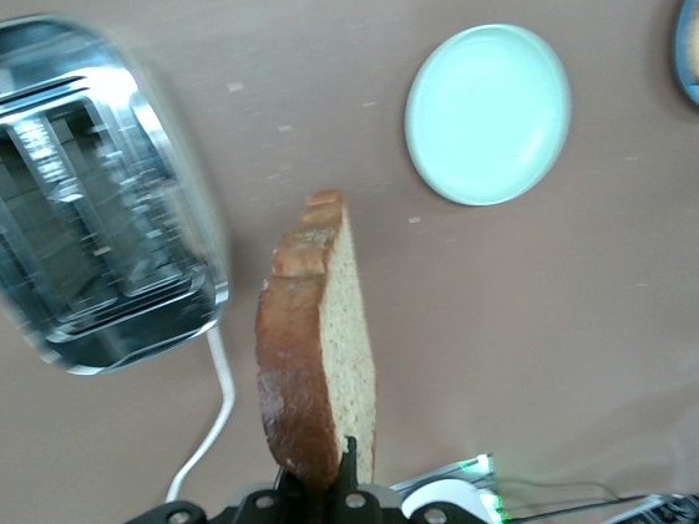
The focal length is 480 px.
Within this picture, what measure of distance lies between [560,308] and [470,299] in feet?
0.474

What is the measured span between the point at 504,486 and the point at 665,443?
31.0 cm

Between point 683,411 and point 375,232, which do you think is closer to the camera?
point 375,232

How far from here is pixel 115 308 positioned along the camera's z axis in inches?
14.42

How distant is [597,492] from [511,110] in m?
0.667

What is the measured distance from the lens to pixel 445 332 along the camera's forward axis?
2.140 feet

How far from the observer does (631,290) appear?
27.74 inches

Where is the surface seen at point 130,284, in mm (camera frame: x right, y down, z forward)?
(-167, 17, 367)

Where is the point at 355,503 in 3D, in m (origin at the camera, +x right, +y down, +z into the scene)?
(0.002, 0.058, 0.114)

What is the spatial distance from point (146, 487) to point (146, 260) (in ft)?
1.312

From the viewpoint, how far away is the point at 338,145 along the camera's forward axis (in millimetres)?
552

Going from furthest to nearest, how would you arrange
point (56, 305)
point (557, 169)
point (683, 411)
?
point (683, 411) → point (557, 169) → point (56, 305)

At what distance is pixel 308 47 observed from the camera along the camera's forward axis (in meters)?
0.517

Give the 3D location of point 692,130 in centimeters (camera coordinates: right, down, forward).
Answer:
(46.4, -17.9, 65.3)

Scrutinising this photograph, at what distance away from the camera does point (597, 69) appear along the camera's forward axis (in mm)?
598

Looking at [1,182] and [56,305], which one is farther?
[56,305]

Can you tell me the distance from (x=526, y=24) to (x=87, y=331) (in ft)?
1.825

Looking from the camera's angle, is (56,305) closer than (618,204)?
Yes

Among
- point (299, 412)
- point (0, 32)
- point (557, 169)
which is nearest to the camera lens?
point (299, 412)

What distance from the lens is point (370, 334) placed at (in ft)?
2.059

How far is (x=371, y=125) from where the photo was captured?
1.819 feet

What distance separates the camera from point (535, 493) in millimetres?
778

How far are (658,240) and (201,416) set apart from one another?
67.9 centimetres
